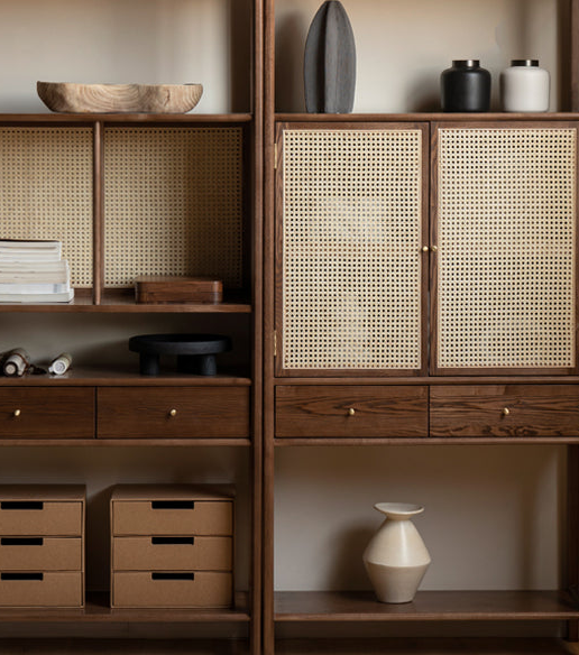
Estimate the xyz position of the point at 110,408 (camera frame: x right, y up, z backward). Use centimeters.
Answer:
(-52, -24, -324)

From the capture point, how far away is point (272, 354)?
3.24 meters

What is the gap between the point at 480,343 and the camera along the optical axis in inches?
129

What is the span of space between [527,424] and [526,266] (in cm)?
46

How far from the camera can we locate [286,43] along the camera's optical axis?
3.51 m

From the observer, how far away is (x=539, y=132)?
3.25m

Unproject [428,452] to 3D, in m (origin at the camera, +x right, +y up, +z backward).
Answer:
(0.45, -0.40, -3.65)

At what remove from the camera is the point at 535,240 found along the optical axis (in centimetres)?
327

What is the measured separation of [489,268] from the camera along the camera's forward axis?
3.26 m

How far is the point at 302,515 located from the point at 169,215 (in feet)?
3.44

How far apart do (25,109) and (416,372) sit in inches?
58.0

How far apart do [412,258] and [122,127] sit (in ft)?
3.27

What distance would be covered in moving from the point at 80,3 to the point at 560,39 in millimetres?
1521

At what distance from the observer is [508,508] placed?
12.1 ft

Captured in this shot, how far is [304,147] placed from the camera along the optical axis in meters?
3.21

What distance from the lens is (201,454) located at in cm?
358

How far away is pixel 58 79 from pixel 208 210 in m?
0.62

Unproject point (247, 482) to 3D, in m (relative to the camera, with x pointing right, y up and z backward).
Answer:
(-0.13, -0.50, -3.60)
